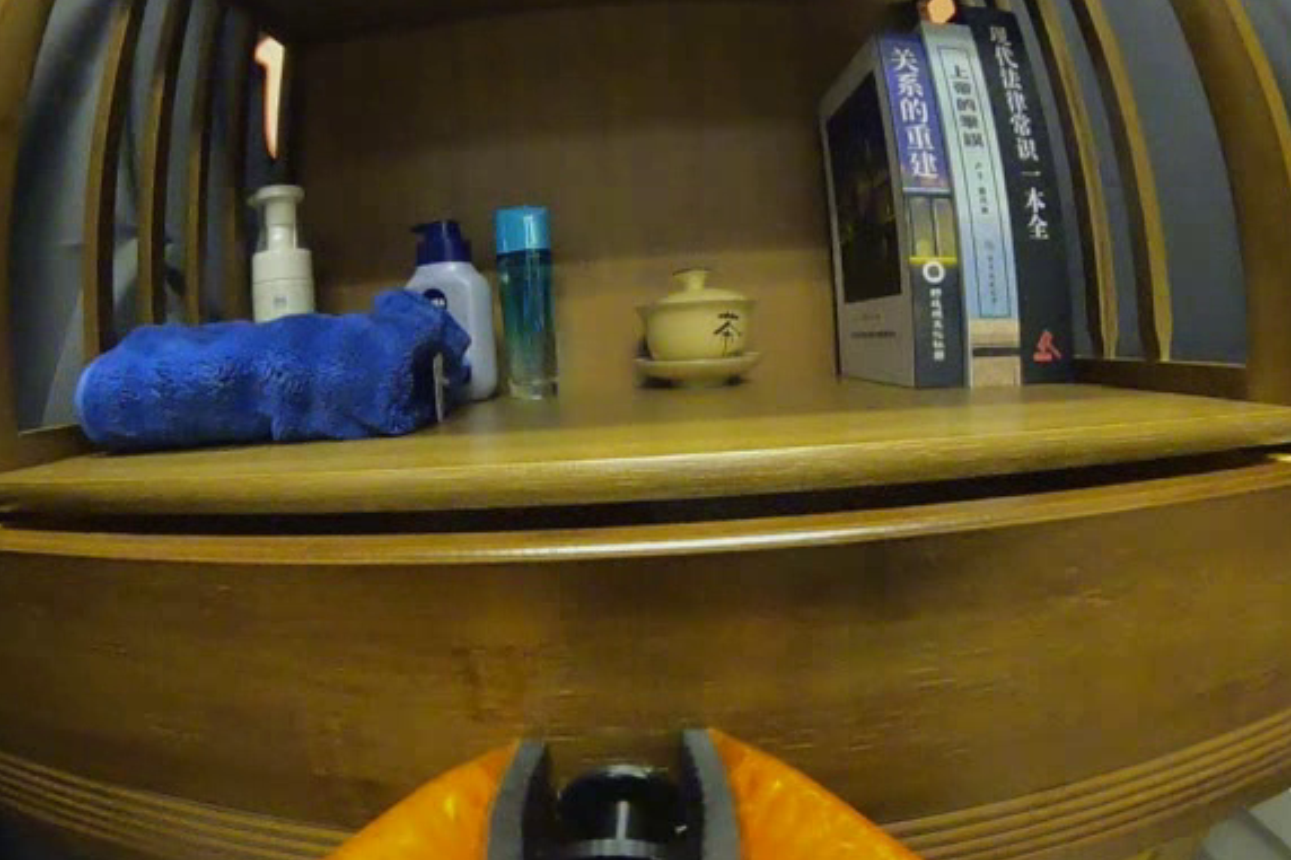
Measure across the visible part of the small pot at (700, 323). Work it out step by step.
True size ≈ 7.6 cm
Edge pixels: (639, 313), (750, 313)
Size in pixels = 750 − 639 = 111 px
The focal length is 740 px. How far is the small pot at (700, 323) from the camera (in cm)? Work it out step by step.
Distance = focal length × true size / size in pixels = 740 × 7.6 / 111 = 50.7 cm
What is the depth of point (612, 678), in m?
0.157
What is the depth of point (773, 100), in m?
0.542
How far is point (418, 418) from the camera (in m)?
0.328
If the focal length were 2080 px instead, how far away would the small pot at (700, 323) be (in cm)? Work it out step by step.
Distance = focal length × true size / size in pixels = 2080 × 7.6 / 111 = 142.4 cm
